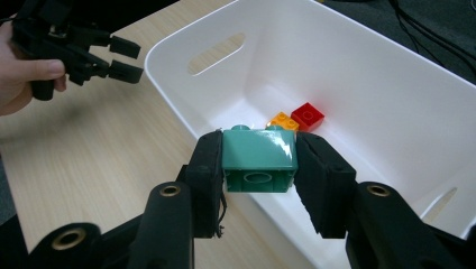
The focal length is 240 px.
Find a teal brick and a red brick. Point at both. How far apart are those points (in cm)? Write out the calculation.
Teal brick: at (258, 157), depth ~ 9.7 cm
Red brick: at (308, 116), depth ~ 32.3 cm
Gap across the image ~ 9.1 cm
Depth gap = 32.3 - 9.7 = 22.6 cm
Distance = sqrt(gap across the image**2 + depth gap**2) = sqrt(9.1**2 + 22.6**2) = 24.4 cm
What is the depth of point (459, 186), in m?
0.179
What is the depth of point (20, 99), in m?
0.303
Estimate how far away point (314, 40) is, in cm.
27.3
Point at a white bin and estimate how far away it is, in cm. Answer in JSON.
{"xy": [394, 101], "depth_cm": 23.8}
